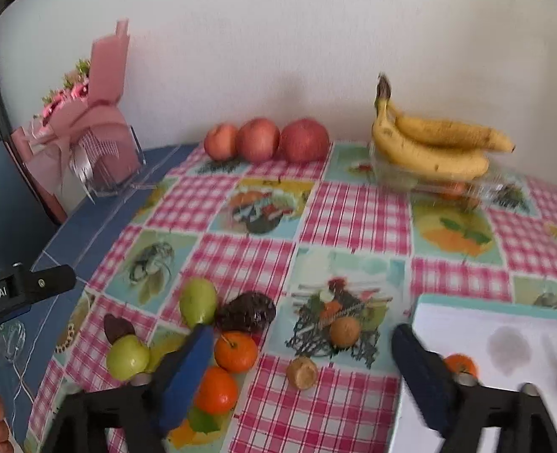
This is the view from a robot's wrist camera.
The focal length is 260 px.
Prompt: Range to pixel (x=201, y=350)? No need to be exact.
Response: 94 mm.

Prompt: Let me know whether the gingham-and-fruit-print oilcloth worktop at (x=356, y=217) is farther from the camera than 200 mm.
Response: Yes.

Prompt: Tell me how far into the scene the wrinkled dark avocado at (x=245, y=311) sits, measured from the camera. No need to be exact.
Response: 207 mm.

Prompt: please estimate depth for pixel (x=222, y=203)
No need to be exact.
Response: 358 mm.

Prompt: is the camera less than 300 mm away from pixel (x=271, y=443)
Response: Yes.

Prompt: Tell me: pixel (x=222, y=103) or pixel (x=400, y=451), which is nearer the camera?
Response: Pixel (x=400, y=451).

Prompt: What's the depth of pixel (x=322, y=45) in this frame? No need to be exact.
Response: 346 mm.

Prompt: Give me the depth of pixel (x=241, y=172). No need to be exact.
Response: 420 mm.

